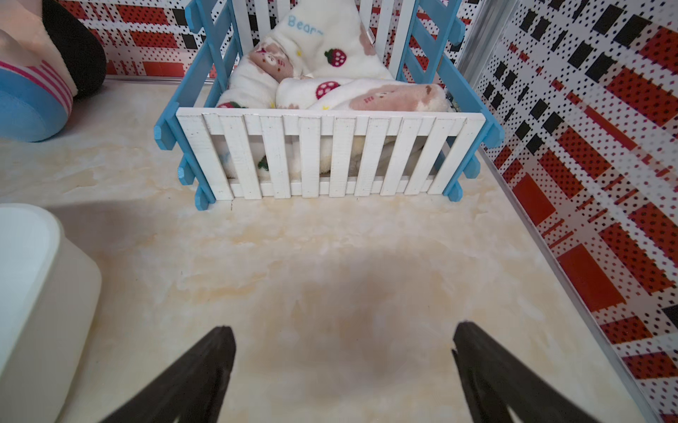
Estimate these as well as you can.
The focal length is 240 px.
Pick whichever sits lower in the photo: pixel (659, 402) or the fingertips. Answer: Pixel (659, 402) is lower in the photo.
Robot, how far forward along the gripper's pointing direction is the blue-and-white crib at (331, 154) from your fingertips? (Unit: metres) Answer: 0.188 m along the approach axis.
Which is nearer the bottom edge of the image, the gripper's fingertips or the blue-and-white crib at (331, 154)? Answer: The gripper's fingertips are closer to the bottom edge than the blue-and-white crib at (331, 154).
